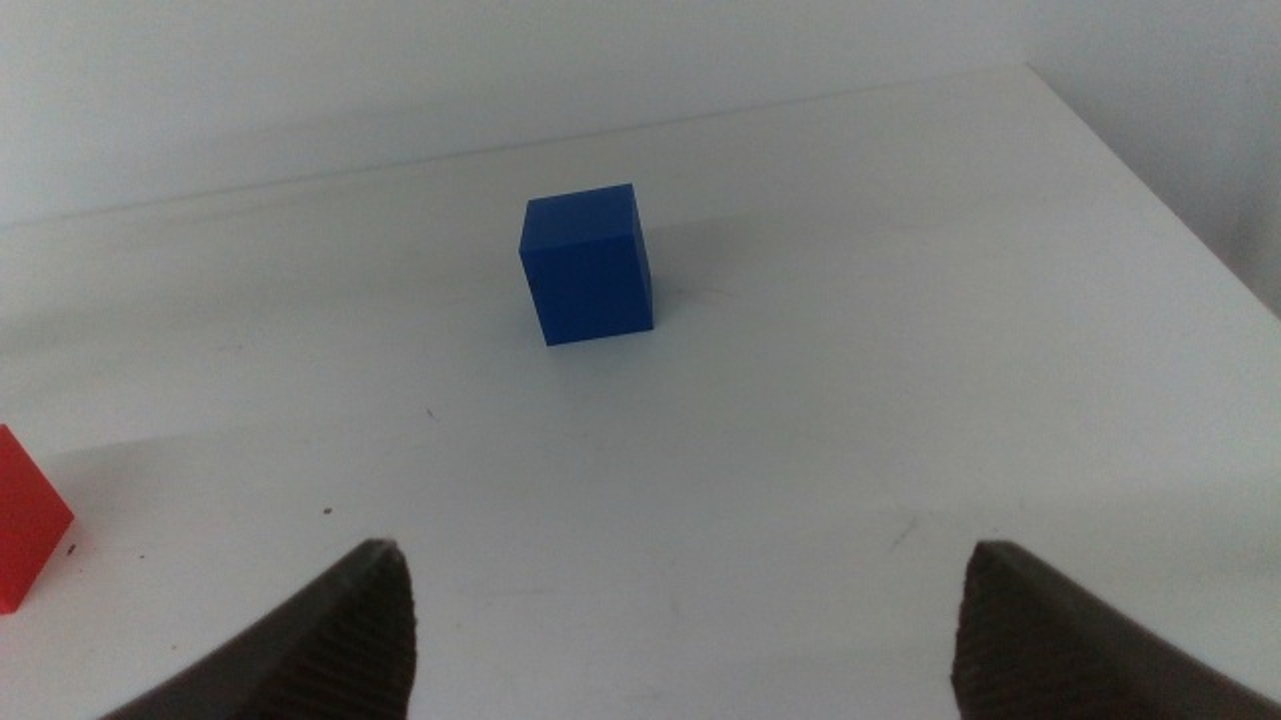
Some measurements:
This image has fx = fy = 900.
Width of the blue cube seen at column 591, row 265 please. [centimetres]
5.4
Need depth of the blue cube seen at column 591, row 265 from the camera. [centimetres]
39.8
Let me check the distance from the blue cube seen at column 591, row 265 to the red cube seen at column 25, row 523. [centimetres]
24.4
